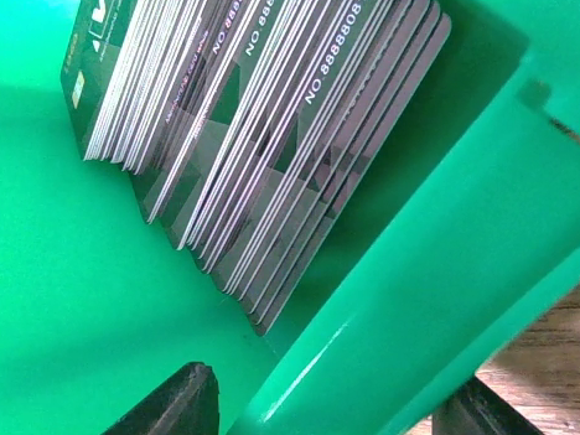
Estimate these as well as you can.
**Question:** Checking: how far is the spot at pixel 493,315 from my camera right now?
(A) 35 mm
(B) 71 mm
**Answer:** (B) 71 mm

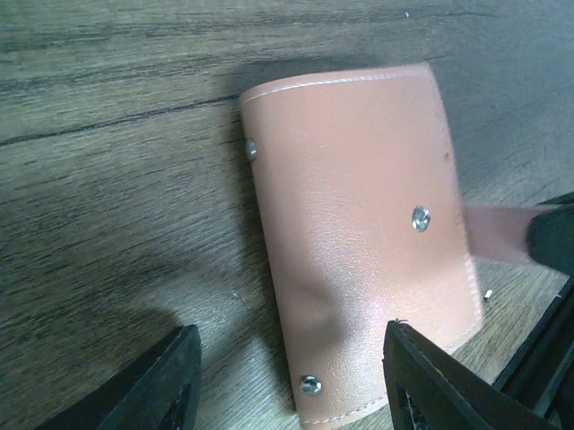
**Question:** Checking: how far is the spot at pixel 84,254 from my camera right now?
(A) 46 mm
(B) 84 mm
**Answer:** (B) 84 mm

